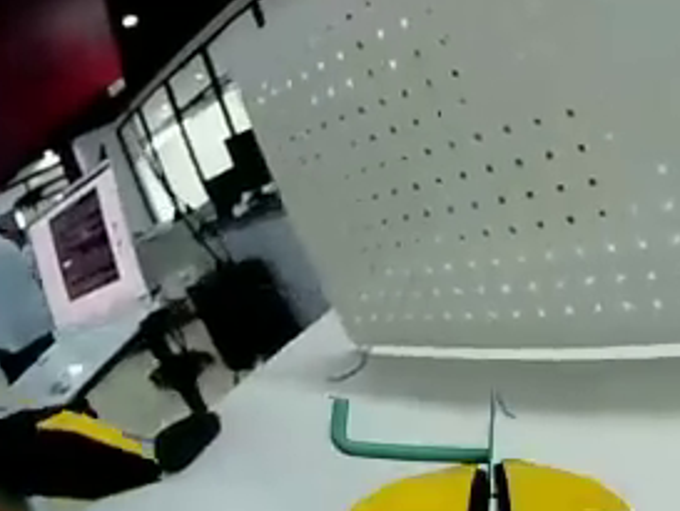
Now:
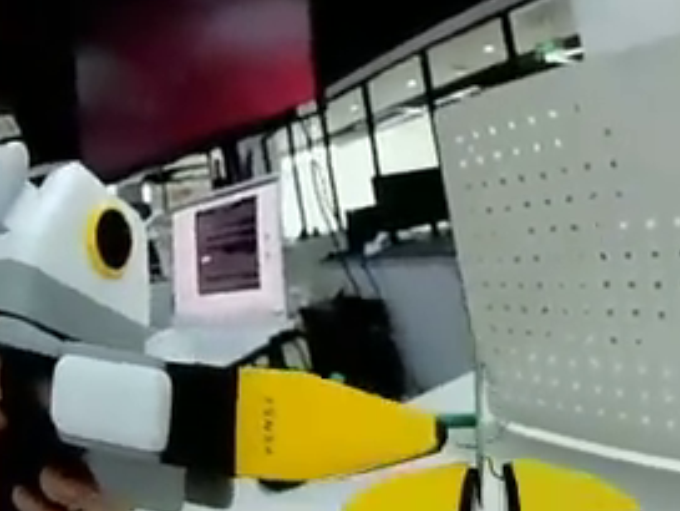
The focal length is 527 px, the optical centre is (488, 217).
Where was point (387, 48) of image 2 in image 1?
[218, 9]
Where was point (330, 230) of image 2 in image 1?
[201, 202]
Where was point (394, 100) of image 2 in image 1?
[235, 59]
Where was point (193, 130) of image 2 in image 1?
[21, 144]
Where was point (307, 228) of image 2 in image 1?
[179, 206]
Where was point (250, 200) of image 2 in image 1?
[90, 194]
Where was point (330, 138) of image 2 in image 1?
[181, 112]
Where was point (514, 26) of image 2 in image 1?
out of view
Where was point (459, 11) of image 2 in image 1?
out of view
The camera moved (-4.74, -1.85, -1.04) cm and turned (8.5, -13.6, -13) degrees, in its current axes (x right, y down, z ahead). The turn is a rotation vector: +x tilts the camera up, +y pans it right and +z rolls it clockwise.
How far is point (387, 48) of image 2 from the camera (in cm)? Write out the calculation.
Match in image 1: (218, 9)
Lens distortion: too large to triangulate
Estimated depth ≈ 500.2 cm
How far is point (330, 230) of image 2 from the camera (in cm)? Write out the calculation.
Match in image 1: (201, 202)
Lens distortion: too large to triangulate
Estimated depth ≈ 554.4 cm
